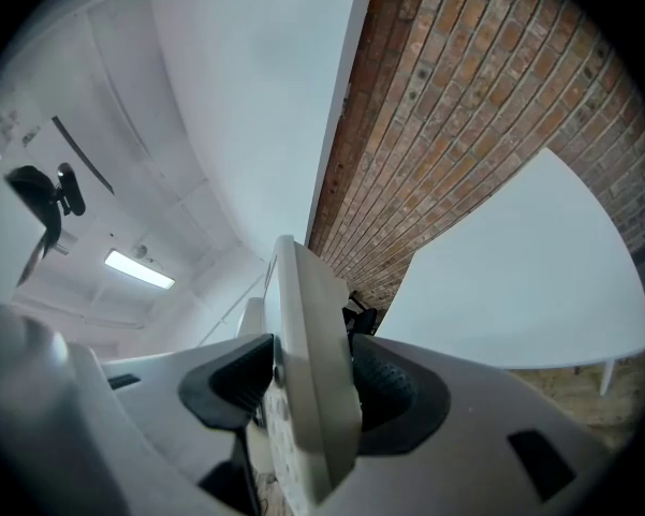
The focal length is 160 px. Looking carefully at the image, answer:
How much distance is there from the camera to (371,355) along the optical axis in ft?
0.24

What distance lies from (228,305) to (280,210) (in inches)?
94.56

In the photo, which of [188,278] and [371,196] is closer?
[371,196]

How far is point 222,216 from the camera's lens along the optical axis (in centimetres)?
245.3

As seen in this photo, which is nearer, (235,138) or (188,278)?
(235,138)

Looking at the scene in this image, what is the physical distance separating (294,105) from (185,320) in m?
3.61

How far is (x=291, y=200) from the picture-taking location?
1.06 metres

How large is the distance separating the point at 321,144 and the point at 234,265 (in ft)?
10.03

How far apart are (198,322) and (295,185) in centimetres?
312.5

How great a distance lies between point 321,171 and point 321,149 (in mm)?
152

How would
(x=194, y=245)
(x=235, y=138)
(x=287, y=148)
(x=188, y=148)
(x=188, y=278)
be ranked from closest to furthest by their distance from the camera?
(x=287, y=148)
(x=235, y=138)
(x=188, y=148)
(x=194, y=245)
(x=188, y=278)

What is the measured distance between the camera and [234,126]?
0.78m

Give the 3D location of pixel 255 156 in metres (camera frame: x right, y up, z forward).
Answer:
(-0.429, 0.670, 0.908)

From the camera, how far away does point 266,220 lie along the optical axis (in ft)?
5.18

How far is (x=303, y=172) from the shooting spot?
801 mm

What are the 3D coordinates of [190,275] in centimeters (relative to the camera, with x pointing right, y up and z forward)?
(-252.8, -33.8, 256.6)

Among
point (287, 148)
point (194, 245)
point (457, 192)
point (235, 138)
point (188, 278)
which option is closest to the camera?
point (457, 192)

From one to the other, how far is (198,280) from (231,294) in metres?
0.80

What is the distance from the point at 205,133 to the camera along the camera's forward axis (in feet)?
3.27

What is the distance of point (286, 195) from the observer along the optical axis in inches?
41.87

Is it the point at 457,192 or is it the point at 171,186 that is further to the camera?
the point at 171,186

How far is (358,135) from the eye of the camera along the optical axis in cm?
61.4

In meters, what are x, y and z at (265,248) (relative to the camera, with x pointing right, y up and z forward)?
(-0.869, 0.148, 2.389)
